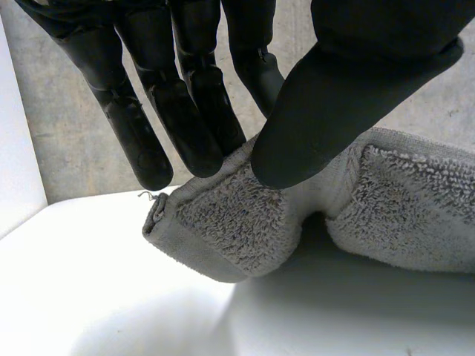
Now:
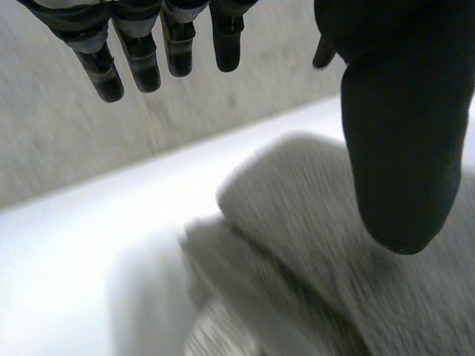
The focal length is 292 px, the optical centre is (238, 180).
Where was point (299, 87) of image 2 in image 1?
[452, 133]
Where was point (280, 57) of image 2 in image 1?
[440, 99]
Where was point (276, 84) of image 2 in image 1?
[429, 126]
